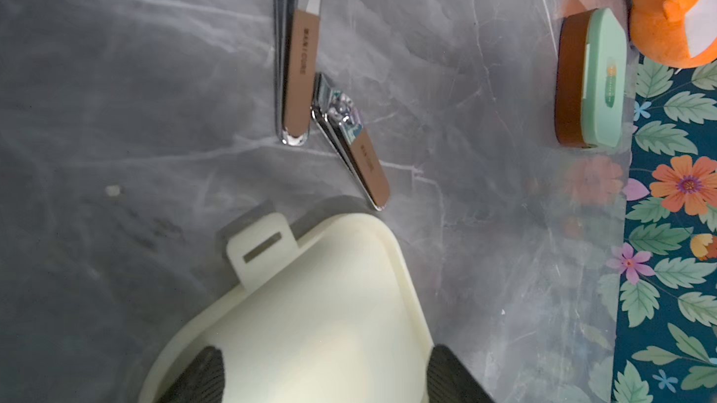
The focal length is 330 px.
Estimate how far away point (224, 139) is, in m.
0.100
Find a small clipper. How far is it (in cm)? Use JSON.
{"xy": [335, 113], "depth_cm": 12.1}
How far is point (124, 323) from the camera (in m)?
0.085
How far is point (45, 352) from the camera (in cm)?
7.5
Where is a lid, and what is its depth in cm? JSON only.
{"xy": [604, 64], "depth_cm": 28.1}
